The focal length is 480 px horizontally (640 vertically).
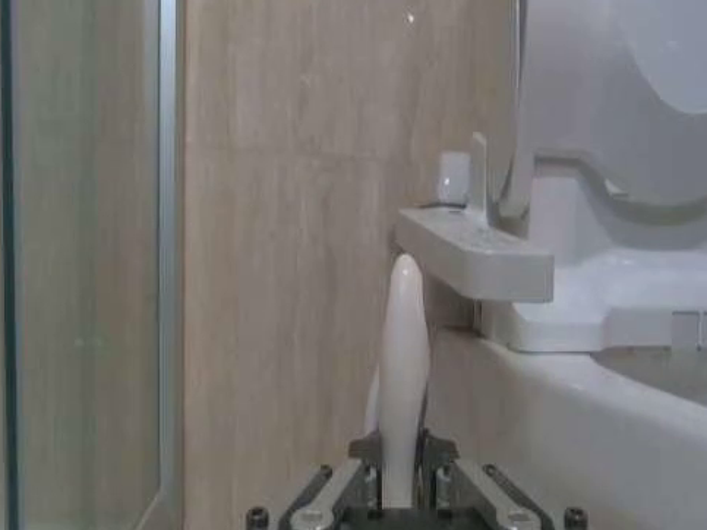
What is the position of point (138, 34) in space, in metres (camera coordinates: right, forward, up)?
(-0.318, 0.736, 0.255)

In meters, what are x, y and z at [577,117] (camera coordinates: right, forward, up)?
(0.225, 0.466, 0.110)

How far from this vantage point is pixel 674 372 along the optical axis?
0.443 m

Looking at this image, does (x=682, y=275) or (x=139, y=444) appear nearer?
(x=682, y=275)

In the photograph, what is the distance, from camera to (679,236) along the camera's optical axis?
49.9 centimetres

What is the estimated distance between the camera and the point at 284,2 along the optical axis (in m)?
0.810

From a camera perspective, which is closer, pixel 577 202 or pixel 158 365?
pixel 577 202

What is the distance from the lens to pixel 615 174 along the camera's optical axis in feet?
1.552

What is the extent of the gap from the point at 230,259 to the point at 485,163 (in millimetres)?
441

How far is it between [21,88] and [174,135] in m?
0.358

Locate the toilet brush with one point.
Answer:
(400, 372)

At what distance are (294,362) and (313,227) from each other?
0.564ft

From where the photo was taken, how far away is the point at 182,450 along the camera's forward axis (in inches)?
30.52

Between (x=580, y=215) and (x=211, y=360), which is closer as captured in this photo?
(x=580, y=215)

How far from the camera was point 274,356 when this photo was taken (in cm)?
79.1

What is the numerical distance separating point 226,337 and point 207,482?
182mm

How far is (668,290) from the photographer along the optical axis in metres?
0.456

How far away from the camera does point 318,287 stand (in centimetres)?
79.7
